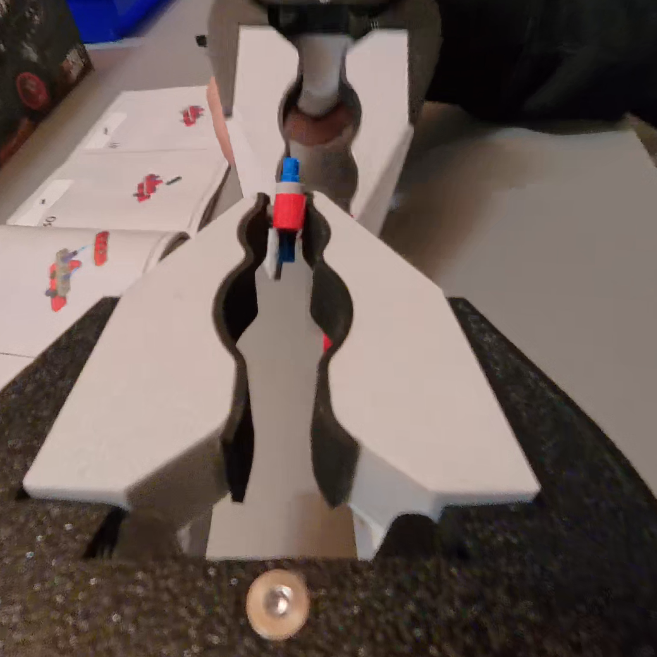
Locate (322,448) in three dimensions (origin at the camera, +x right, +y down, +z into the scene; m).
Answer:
(-0.002, 0.017, 0.081)

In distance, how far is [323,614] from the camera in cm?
5.4

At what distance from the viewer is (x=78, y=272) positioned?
0.232 metres

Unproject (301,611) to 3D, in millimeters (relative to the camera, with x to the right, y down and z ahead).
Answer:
(-3, 27, 56)

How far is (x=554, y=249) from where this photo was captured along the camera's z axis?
24.9 centimetres

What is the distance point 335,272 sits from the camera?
0.102m

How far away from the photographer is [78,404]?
0.245 ft

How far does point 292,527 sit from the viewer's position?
0.594ft

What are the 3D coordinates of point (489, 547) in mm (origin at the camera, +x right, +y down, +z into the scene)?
(18, 24, 65)

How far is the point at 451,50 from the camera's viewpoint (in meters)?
0.276

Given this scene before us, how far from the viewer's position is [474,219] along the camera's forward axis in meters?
0.266

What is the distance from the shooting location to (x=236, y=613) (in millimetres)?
54
